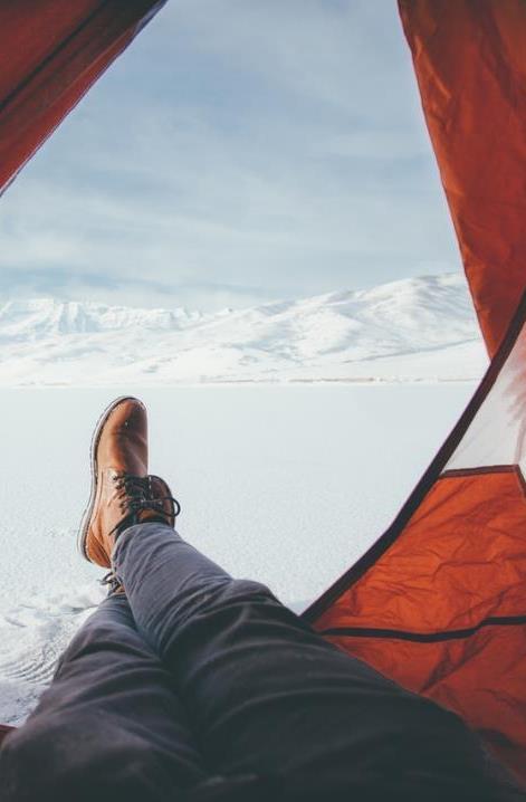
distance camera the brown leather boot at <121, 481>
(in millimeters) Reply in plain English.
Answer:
The brown leather boot at <121, 481> lies at roughly 1231 mm from the camera.
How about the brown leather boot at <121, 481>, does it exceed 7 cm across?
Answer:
yes
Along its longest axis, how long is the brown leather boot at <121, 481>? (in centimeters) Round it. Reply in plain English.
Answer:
Lengthwise, the brown leather boot at <121, 481> comes in at around 28 cm.
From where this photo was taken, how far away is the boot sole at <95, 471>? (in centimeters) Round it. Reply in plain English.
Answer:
Looking through the camera, the boot sole at <95, 471> is about 133 cm away.
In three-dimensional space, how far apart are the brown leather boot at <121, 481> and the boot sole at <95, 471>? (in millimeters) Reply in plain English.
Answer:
Straight-line distance, the brown leather boot at <121, 481> to the boot sole at <95, 471>: 122 mm.
